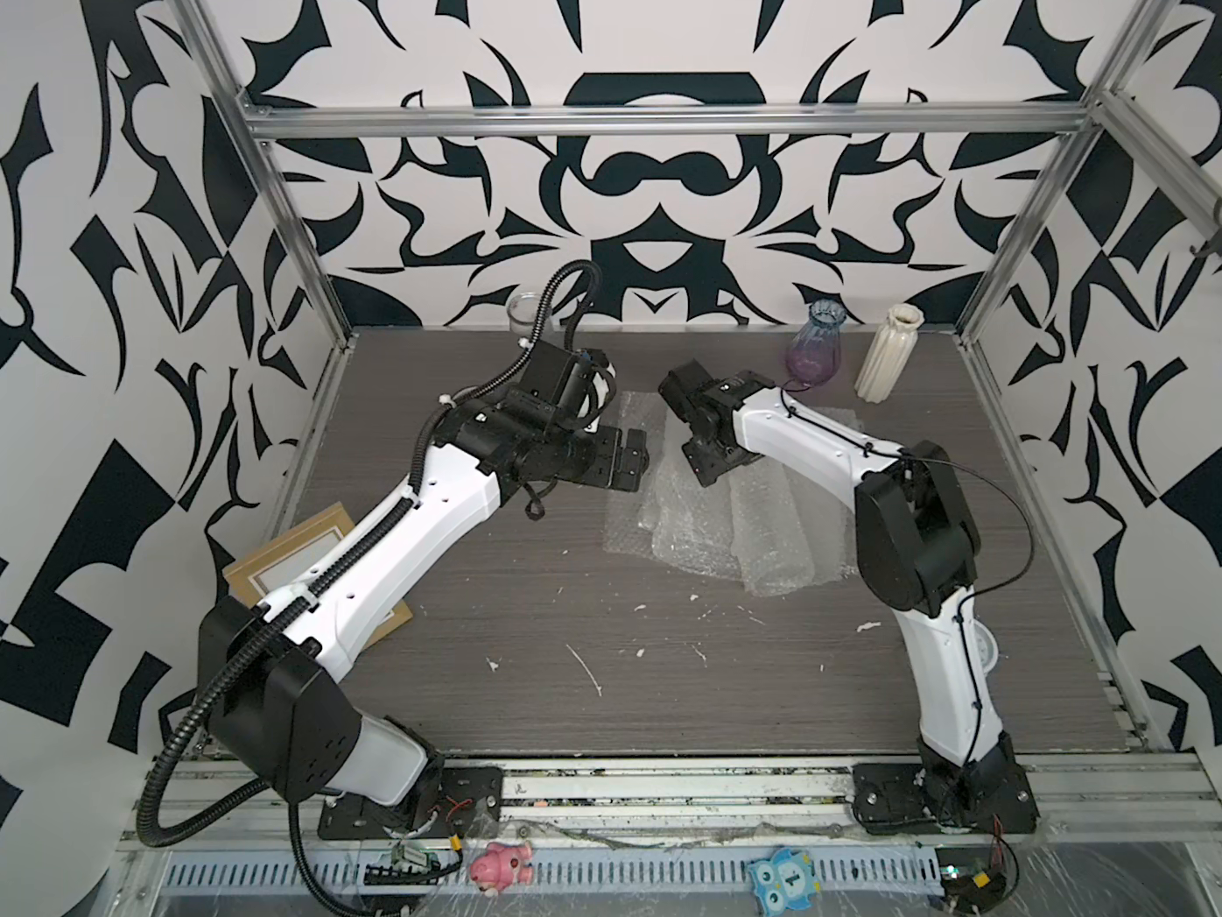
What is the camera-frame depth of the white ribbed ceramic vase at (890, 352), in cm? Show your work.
Real span ≈ 17.5 cm
Opposite edges: (869, 402), (911, 303)
Span in the image = √((911 - 869)² + (402 - 303)²) = 108 px
Focal length ≈ 660 px
Distance from the camera = focal length × real span / span in the image = 660 × 17.5 / 108 = 106.9 cm
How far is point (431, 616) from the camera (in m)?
0.891
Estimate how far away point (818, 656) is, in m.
0.868
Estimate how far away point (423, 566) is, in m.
0.488
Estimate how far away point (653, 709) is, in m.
0.823
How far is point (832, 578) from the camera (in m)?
0.889
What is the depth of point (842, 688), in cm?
84.4
